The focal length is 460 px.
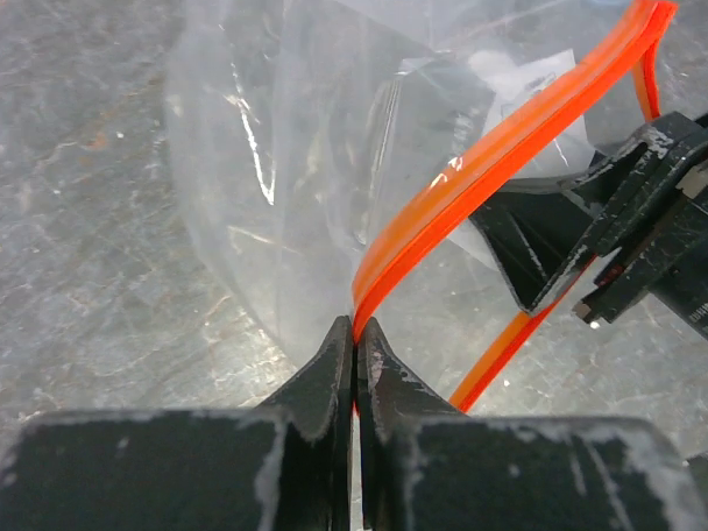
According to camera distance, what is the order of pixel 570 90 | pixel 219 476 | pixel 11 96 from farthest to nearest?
pixel 11 96, pixel 570 90, pixel 219 476

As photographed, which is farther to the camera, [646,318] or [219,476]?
[646,318]

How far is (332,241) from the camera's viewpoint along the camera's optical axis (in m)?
0.40

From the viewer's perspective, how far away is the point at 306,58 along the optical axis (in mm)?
397

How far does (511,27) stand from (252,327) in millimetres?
355

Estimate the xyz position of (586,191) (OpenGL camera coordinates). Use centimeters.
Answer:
(9.0, 2.9, -17.3)

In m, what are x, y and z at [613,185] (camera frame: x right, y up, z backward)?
(0.096, 0.030, -0.166)

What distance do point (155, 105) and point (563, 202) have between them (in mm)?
350

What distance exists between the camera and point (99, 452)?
32 mm

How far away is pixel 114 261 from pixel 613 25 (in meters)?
0.49

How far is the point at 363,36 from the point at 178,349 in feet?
1.05

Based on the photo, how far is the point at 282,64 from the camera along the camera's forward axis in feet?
1.30

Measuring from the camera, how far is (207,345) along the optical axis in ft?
1.31

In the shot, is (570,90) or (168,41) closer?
(570,90)

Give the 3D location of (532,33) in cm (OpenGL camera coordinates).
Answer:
(16.1, 21.0, -40.3)

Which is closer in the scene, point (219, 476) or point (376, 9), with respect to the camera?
point (219, 476)

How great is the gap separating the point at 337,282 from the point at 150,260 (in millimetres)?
163

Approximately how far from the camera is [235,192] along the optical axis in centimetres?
39.7

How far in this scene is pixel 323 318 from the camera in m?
0.40

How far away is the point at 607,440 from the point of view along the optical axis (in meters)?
0.03

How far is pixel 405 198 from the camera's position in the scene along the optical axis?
1.321 ft

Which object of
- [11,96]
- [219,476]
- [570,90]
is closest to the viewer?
[219,476]

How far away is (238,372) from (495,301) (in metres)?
0.24
